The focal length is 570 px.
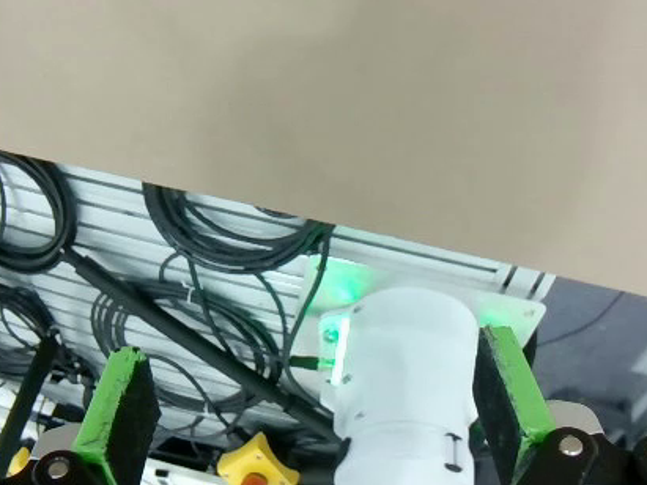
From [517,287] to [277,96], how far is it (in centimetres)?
34.8

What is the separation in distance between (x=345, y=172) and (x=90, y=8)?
0.169 m

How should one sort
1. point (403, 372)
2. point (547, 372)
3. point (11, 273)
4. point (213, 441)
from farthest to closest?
point (547, 372) > point (213, 441) > point (11, 273) > point (403, 372)

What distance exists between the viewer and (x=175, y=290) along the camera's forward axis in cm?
59.5

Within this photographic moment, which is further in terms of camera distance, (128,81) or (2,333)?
(2,333)

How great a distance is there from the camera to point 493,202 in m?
0.316

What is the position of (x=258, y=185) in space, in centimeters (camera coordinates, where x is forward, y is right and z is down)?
(33.0, -3.8, -3.3)

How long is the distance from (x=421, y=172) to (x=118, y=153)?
7.07 inches

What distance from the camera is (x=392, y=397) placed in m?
0.466

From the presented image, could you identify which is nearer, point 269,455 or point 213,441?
point 269,455

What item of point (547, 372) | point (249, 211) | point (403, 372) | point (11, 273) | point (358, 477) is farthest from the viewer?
point (547, 372)

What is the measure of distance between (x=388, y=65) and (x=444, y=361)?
1.019 ft

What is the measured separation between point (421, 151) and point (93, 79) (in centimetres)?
18.9

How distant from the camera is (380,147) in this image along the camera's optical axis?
0.998 feet

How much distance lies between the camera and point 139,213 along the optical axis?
546 mm

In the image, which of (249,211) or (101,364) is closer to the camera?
(249,211)

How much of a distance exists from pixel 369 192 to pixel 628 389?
5.957ft

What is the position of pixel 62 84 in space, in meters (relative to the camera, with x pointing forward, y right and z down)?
(0.302, -0.153, -0.092)

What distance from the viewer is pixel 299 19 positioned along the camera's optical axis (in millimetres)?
265

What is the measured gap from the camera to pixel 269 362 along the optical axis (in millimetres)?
643

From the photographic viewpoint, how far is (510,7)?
24.7 cm

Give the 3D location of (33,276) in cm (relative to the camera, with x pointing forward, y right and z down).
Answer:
(62.6, -34.8, 4.3)

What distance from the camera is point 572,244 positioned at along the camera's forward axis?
32.6cm
